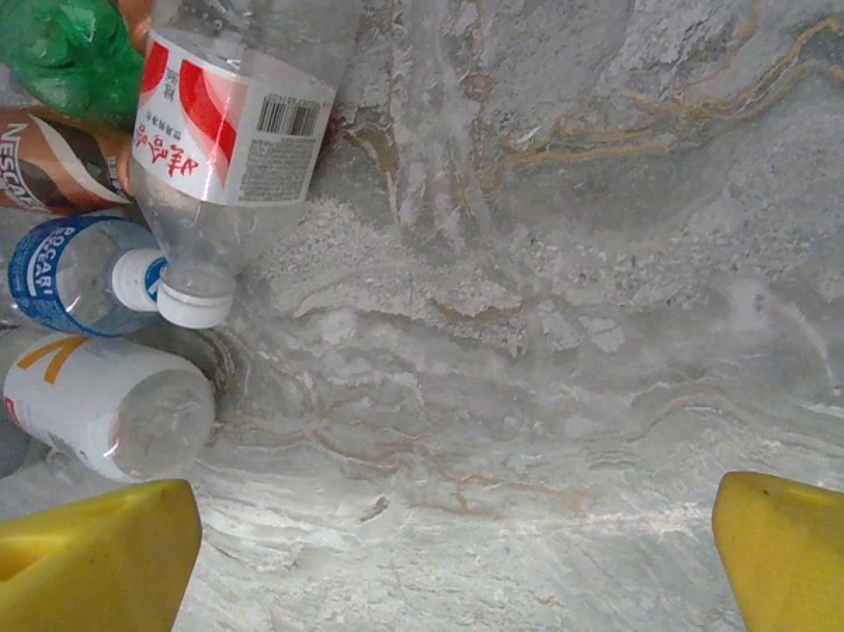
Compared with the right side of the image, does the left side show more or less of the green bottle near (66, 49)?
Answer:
more
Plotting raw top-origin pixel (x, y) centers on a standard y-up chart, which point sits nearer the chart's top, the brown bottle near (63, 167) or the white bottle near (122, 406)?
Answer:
the white bottle
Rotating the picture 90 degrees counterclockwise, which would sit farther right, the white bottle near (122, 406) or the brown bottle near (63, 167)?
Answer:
the white bottle
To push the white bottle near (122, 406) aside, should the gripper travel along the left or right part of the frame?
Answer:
left
